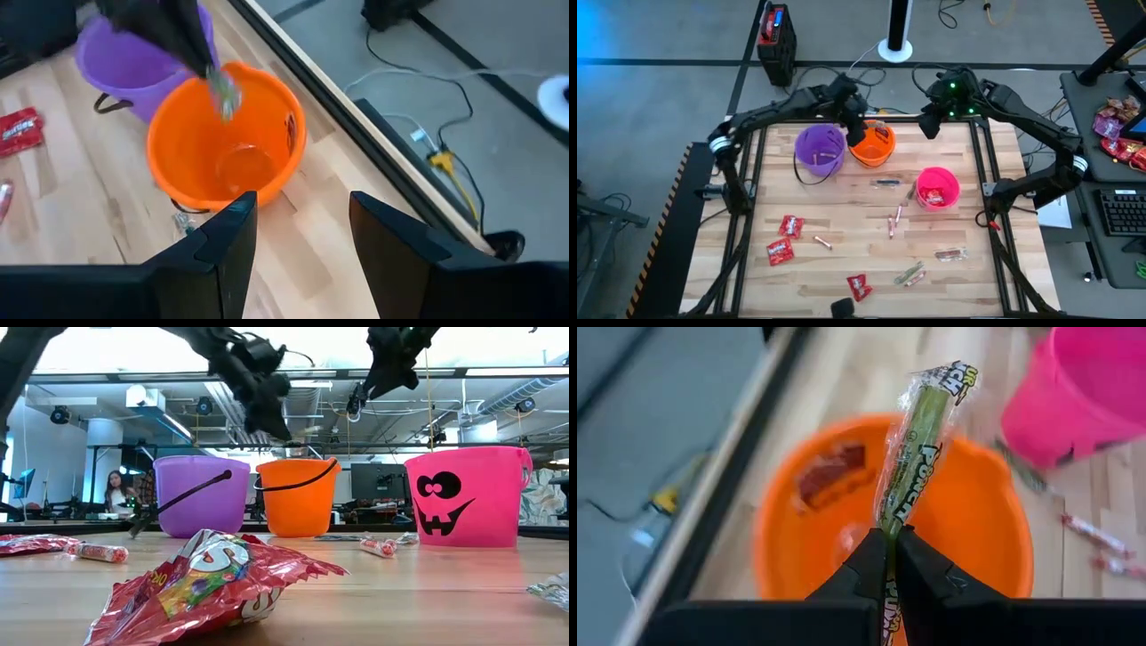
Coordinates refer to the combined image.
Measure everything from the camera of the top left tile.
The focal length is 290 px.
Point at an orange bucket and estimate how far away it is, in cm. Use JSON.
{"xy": [227, 133], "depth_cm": 39.9}
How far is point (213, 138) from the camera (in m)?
0.39
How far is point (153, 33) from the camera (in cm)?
22.2
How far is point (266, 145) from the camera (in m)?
0.41
